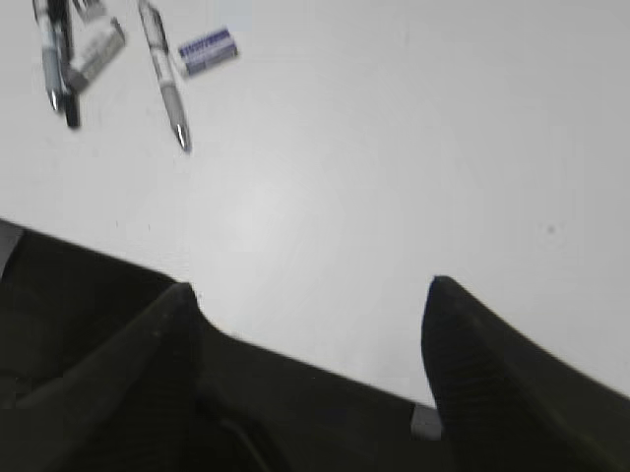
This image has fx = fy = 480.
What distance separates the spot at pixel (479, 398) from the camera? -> 0.088 metres
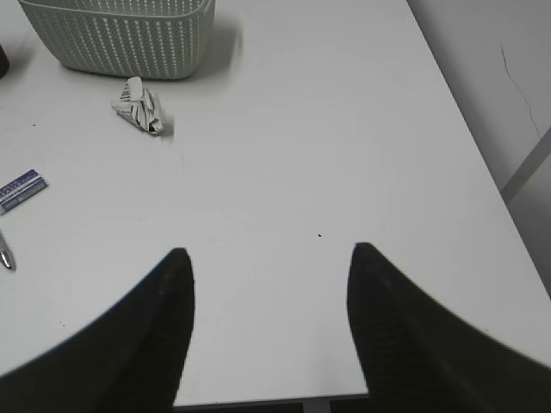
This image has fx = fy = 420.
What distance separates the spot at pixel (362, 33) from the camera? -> 0.581 metres
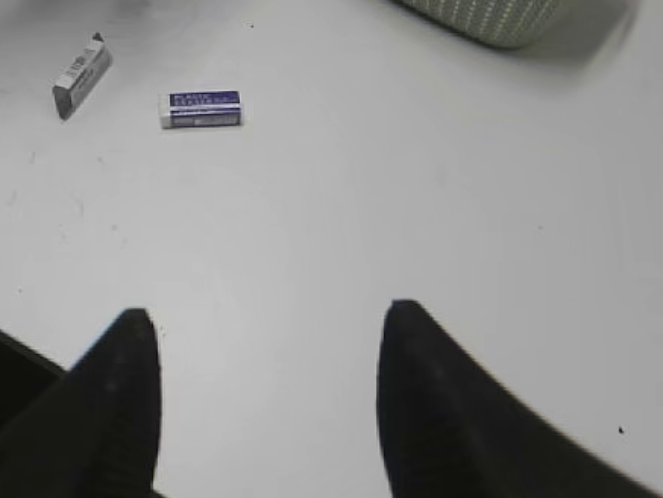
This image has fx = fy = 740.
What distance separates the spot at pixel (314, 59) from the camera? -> 0.480 metres
